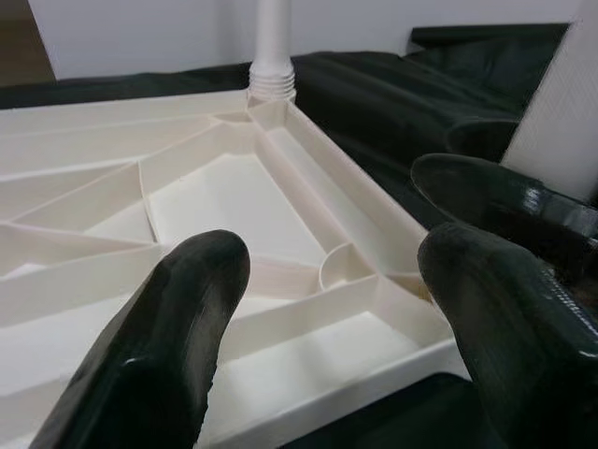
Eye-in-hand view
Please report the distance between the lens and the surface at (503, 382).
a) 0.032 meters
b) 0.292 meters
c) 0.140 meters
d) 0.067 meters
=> d
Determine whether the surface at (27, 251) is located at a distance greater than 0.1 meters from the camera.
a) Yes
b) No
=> a
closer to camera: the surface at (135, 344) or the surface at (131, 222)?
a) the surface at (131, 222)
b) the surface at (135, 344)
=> b
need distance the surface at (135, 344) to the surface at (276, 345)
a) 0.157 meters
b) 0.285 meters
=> a
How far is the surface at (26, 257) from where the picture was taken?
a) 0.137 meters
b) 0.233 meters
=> b
